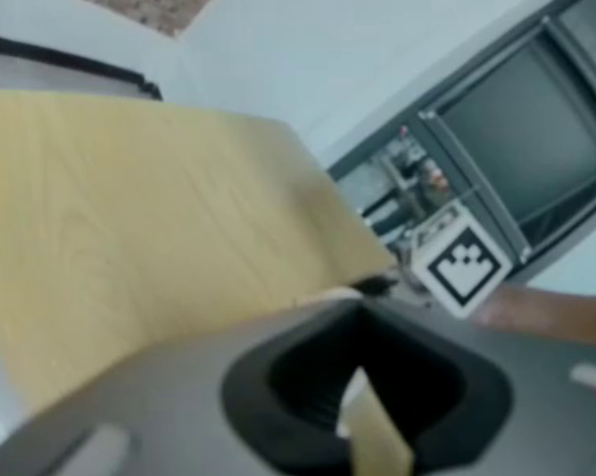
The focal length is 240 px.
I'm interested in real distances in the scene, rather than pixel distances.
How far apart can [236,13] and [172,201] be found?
121.9 centimetres

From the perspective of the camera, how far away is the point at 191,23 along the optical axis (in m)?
1.025

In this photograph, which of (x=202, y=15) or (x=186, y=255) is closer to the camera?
(x=186, y=255)

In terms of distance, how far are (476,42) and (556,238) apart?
93.7 cm

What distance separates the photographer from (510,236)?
2.751ft

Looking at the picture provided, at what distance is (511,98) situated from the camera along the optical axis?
73.8 cm

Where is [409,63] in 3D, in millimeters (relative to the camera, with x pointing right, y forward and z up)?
(361, 618, 589)

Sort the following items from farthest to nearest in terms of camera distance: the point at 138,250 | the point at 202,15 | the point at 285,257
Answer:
the point at 202,15 > the point at 285,257 > the point at 138,250

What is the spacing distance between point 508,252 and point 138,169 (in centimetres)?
128.1

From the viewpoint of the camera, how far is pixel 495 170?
35.32 inches

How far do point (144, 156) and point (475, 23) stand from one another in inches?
39.75

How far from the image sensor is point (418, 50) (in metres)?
0.590

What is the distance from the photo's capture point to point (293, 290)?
32.2cm

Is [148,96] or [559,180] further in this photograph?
[148,96]

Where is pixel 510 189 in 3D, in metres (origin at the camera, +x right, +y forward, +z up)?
(1.037, 0.890, 0.190)

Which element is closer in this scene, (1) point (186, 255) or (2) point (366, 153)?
(1) point (186, 255)

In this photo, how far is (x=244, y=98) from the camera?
3.148 feet

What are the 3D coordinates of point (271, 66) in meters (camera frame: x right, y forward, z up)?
(-0.143, 0.862, 0.700)

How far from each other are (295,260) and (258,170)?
0.527 feet

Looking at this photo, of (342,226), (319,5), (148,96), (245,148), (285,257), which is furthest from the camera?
(148,96)

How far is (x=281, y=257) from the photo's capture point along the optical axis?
34.0 centimetres

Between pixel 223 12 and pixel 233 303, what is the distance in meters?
1.399

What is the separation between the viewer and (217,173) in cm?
32.5
